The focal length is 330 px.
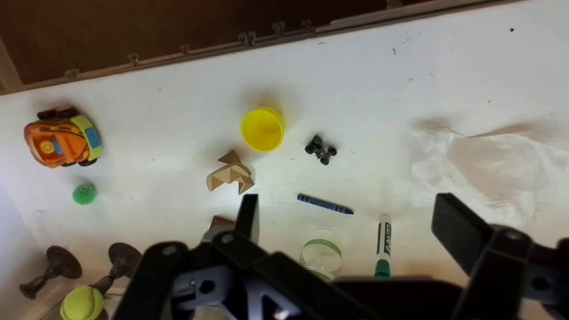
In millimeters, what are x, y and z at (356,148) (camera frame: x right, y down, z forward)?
(94, -19, 444)

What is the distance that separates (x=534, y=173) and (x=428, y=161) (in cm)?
11.9

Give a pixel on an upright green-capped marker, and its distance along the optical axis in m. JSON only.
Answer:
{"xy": [383, 242], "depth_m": 0.424}

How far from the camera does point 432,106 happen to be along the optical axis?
0.392 meters

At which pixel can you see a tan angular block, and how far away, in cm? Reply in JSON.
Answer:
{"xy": [229, 174], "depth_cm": 46.5}

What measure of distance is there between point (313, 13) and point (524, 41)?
97.4 cm

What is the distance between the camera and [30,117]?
0.592 metres

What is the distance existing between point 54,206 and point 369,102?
0.681 meters

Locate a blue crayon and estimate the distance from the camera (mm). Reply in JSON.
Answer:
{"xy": [325, 203], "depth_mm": 494}

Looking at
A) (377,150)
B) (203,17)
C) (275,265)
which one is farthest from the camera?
(203,17)

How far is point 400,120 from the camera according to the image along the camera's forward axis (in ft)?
1.345

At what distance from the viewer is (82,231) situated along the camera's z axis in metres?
0.705

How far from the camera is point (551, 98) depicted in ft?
1.160

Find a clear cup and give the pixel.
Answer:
(321, 256)

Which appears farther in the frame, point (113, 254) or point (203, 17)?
point (203, 17)

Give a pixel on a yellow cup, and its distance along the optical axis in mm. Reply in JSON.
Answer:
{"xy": [262, 129], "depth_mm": 437}

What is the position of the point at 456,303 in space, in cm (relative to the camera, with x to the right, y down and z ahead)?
(4.5, 3.7, 8.6)

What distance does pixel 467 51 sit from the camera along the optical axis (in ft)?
1.169

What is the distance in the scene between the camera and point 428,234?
1.557ft

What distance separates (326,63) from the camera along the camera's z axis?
40.3 cm

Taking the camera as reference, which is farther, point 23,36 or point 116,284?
point 23,36

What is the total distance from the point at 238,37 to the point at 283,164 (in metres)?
0.985
